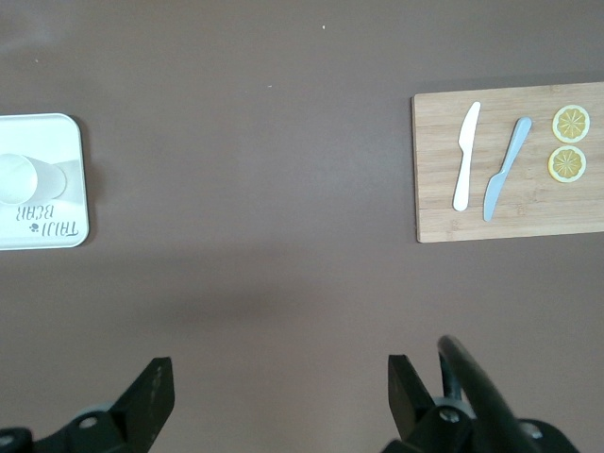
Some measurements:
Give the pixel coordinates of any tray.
(57, 204)
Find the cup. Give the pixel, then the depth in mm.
(24, 178), 582 mm
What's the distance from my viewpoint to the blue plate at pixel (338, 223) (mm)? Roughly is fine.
Not in frame
